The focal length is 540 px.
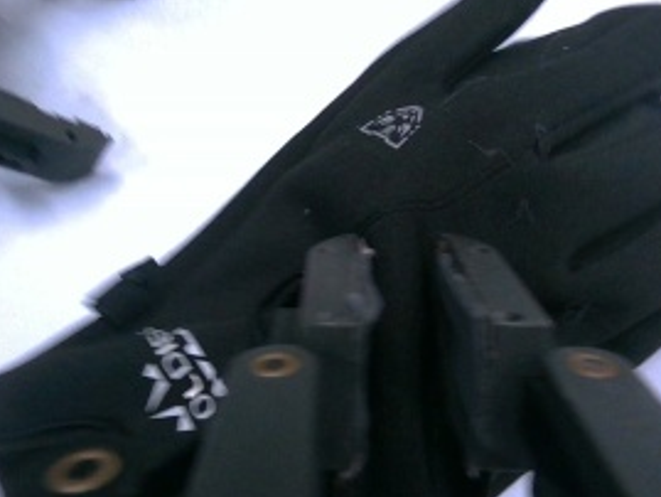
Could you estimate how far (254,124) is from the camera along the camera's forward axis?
18.2 centimetres

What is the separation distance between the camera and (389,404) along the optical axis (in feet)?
0.297

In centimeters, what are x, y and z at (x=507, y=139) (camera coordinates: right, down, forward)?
(3.9, -2.4, 11.7)

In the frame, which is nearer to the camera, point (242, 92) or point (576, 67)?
point (576, 67)

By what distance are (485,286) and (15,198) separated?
0.160 meters

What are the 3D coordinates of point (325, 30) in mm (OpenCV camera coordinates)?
(-2, -81, 199)

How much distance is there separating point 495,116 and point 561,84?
0.062 feet

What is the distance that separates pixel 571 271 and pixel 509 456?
0.152 ft

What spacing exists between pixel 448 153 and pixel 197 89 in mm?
111

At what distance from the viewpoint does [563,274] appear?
0.342 ft

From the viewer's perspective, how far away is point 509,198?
0.366 feet

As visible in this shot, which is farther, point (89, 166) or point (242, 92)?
point (242, 92)

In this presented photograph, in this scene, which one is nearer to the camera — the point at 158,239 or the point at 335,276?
the point at 335,276

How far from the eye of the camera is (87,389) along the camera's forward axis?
0.096 m

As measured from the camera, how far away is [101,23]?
215 millimetres

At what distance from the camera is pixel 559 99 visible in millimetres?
121

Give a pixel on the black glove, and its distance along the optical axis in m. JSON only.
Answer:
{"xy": [473, 188], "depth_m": 0.113}

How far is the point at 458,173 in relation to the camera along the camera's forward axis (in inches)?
4.49
